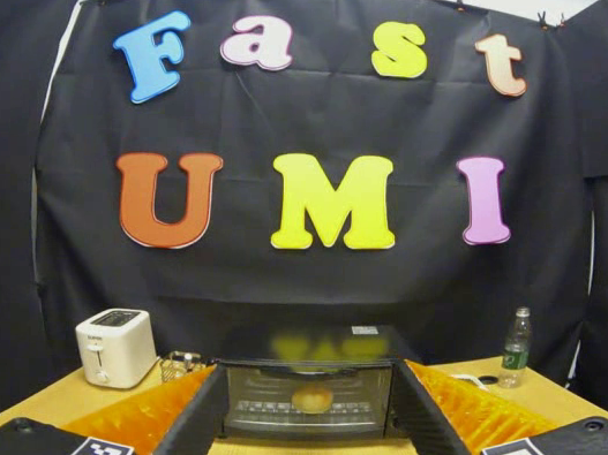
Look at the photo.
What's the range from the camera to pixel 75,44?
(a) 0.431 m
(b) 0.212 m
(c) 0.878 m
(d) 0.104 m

c

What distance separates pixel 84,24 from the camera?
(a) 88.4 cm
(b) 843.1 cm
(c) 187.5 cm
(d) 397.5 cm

a

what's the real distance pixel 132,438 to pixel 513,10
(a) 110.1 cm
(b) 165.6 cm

b

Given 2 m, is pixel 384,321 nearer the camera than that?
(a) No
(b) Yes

b

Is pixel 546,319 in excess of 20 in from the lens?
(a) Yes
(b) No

a

